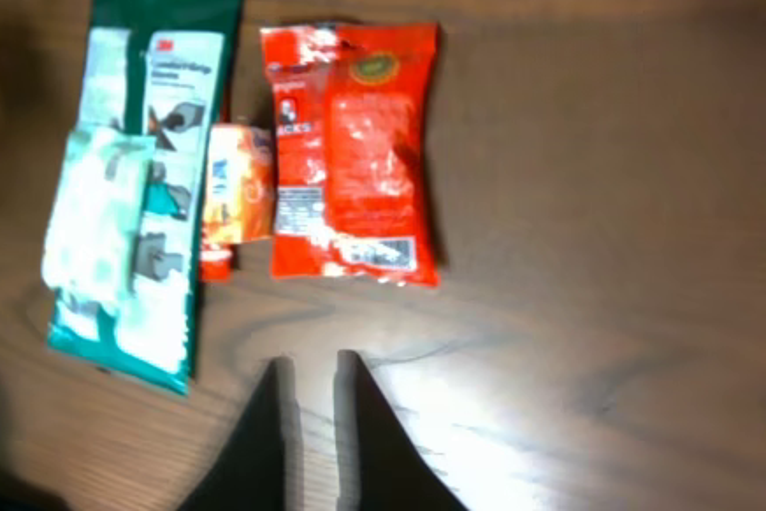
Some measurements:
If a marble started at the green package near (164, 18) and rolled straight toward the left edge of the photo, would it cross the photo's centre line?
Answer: No
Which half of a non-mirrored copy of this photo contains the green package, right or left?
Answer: Left
